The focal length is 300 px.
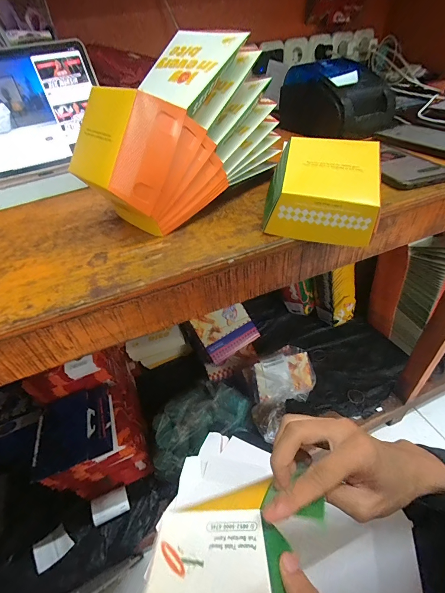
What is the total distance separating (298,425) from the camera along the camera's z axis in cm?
23.4

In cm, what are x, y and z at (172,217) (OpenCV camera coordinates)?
(-5.5, -8.7, 32.6)

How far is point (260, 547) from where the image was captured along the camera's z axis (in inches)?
7.82

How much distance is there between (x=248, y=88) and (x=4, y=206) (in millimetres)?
396

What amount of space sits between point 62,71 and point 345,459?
69.2cm

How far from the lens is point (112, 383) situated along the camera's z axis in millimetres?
766

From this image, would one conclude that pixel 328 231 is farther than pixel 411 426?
No

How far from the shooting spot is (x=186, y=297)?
11.74 inches

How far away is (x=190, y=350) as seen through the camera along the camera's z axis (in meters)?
1.05

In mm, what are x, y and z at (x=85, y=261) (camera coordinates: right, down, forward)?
(-143, -36, 308)

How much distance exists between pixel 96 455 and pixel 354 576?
1.632 ft

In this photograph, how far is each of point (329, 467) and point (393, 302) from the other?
999 mm

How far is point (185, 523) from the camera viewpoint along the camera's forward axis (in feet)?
0.77

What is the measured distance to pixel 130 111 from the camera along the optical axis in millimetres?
260

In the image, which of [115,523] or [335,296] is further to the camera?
[335,296]

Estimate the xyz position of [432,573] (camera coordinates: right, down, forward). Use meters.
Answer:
(0.229, 0.302, 0.322)

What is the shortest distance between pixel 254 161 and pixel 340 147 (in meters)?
0.12

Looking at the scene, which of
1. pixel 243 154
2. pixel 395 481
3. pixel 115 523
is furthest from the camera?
pixel 115 523

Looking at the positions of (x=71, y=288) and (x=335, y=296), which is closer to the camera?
(x=71, y=288)

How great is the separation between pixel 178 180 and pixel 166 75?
125mm

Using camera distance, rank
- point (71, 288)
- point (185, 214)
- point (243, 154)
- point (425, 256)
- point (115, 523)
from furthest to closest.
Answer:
point (425, 256) → point (115, 523) → point (243, 154) → point (185, 214) → point (71, 288)

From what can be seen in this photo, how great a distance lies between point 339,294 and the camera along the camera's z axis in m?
1.02

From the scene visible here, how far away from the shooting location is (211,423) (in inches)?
32.39
